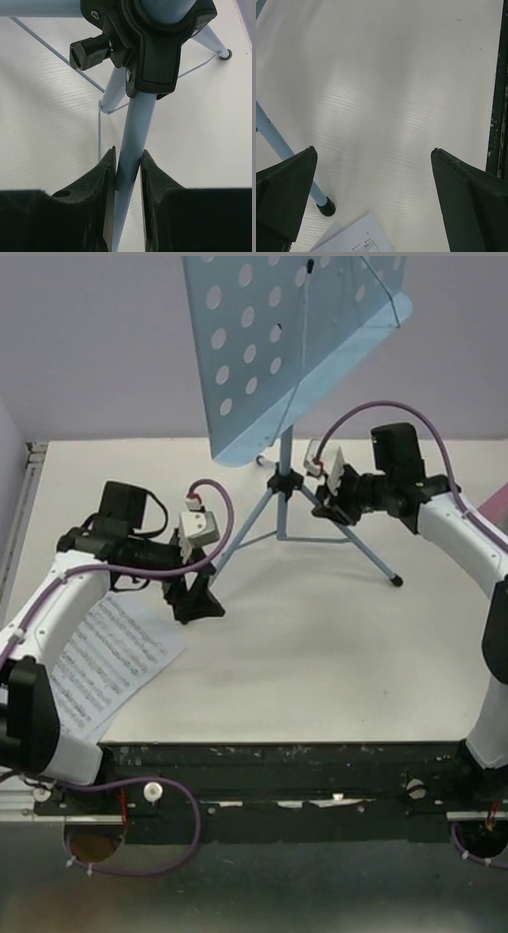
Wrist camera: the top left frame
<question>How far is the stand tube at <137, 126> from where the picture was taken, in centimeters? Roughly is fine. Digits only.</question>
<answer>12</answer>
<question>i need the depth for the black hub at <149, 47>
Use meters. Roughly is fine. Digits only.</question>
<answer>0.11</answer>
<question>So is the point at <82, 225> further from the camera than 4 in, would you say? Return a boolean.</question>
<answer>False</answer>
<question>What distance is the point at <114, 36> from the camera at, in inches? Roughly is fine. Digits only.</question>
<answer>4</answer>
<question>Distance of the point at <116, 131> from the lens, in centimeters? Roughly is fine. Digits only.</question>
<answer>31</answer>
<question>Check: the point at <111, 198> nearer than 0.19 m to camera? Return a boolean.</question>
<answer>True</answer>
